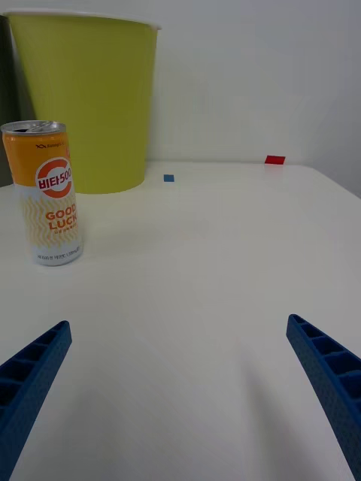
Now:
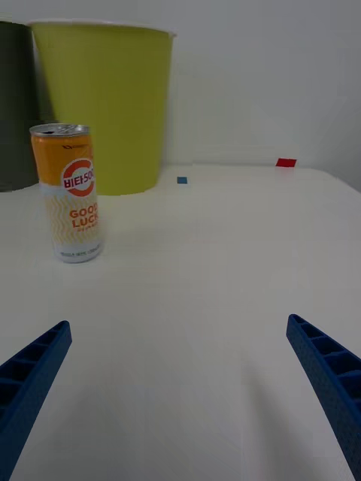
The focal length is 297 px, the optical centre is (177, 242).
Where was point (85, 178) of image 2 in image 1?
[61, 178]
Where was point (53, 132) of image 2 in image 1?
[26, 130]
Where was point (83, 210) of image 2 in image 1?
[61, 212]
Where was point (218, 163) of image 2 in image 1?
[207, 161]
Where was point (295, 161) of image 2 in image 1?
[284, 158]
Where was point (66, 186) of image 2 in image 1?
[41, 186]
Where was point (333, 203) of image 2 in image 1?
[321, 202]
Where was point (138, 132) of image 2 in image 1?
[122, 129]
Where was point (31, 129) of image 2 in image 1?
[2, 127]
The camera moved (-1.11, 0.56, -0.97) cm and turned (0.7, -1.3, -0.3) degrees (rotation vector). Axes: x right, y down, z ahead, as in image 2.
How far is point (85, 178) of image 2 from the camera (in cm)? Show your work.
Same point in image 1: (61, 178)
Lens distortion: small
Corrected for the turn = (61, 178) rotated by (-0.7, 1.3, 0.3) degrees = (69, 182)
Parallax in x = 69 - 85 = -16 px
Pixels from centre = 69 - 177 = -108 px
Depth = (focal length * move right - pixels from centre * move ahead) / parallax = (297 * (-1.11) - (-108) * (-0.97)) / (-16) = (-329.67 - 104.76) / (-16) = -434.43 / (-16) = 27.2 cm
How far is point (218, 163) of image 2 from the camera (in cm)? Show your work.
Same point in image 1: (207, 161)
Lens distortion: small
Corrected for the turn = (207, 161) rotated by (-0.7, 1.3, 0.3) degrees = (214, 165)
Parallax in x = 214 - 218 = -4 px, too small to triangulate
Depth: about 65.6 cm
